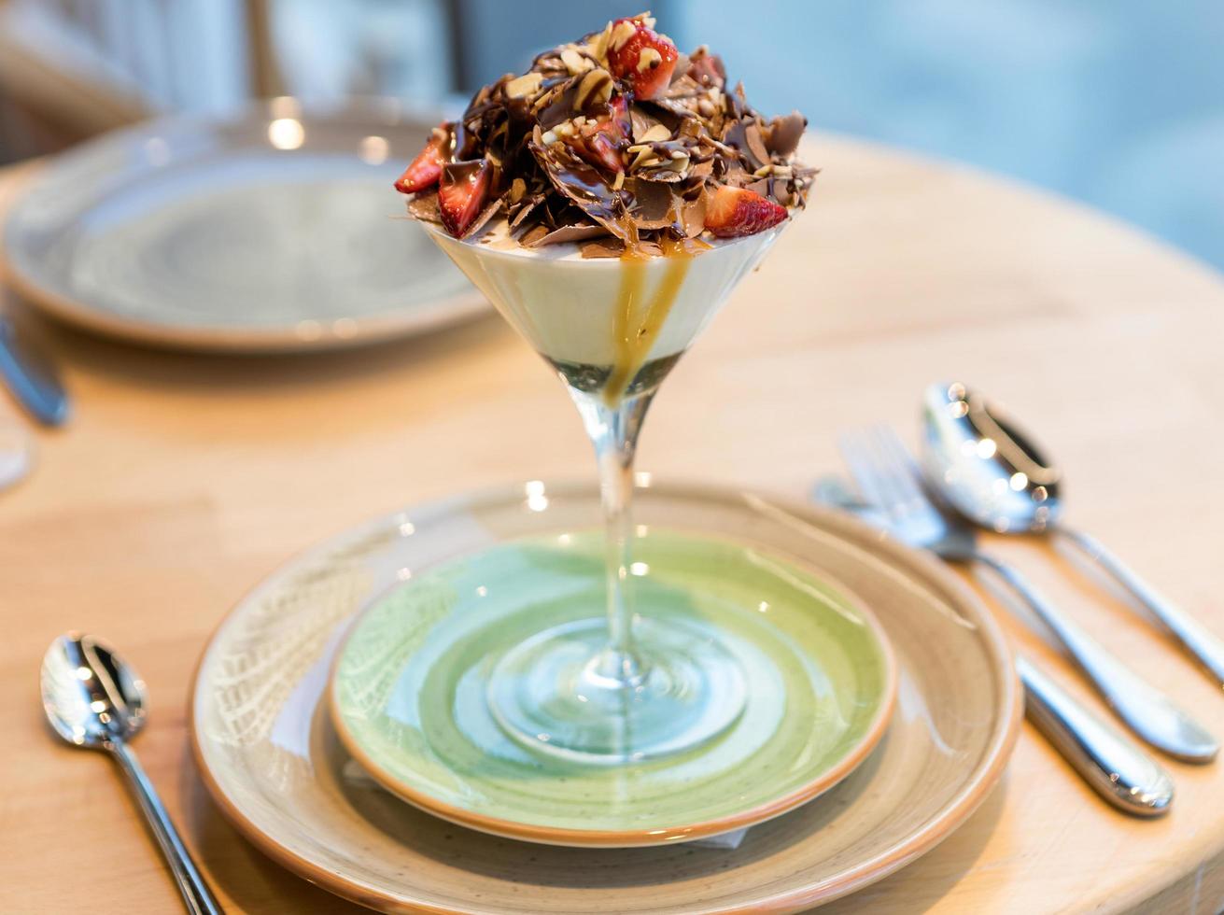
Can I get the width of the spoon bowl at 987,462?
a. 18 mm
b. 37 mm
Answer: b.
Can u tell how long the martini glass at 613,393 is
a. 36 mm
b. 18 mm
c. 75 mm
d. 155 mm
Answer: d.
Between the spoon bowl at 987,462 and the dessert in glass at 610,314, what's closest to the camera?
a. the dessert in glass
b. the spoon bowl
Answer: a.
What does the dessert in glass at 610,314 measure lengthwise?
a. 98 mm
b. 211 mm
c. 452 mm
d. 971 mm
Answer: b.
Measure the green ceramic plate at 639,803 for me, longest side.
a. 36 mm
b. 79 mm
c. 174 mm
Answer: c.
Estimate the distance from the camera to the martini glass at 613,393.
a. 635 mm
b. 308 mm
c. 149 mm
d. 72 mm
Answer: a.
